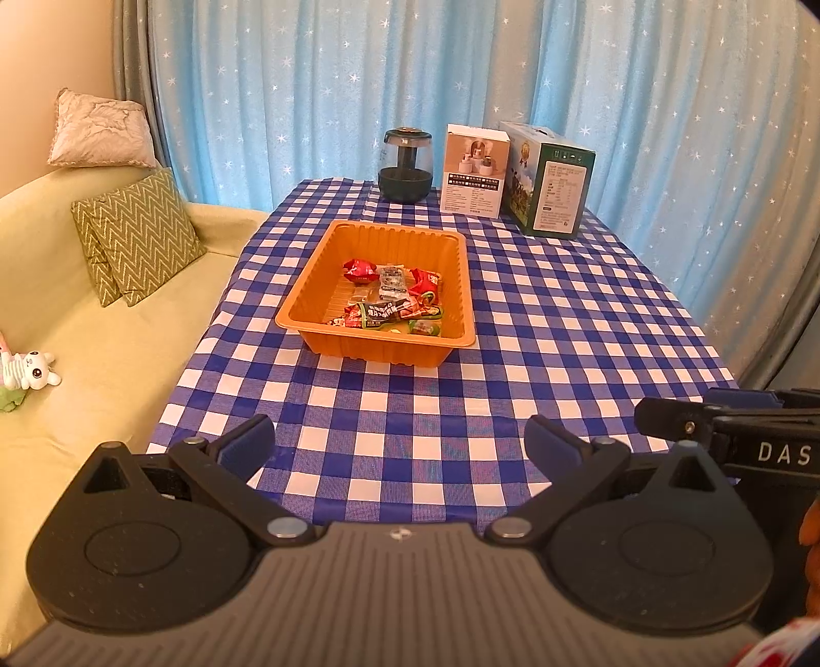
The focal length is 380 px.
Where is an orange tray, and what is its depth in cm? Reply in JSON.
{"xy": [320, 295], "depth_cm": 50.0}
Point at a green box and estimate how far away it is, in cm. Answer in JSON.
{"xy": [548, 179], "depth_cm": 67.4}
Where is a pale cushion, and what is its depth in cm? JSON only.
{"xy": [98, 131], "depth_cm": 88.6}
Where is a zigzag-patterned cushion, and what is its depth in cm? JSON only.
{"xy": [141, 223], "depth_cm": 101.4}
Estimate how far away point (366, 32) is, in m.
0.848
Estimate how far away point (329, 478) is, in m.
0.327
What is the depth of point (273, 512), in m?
0.062
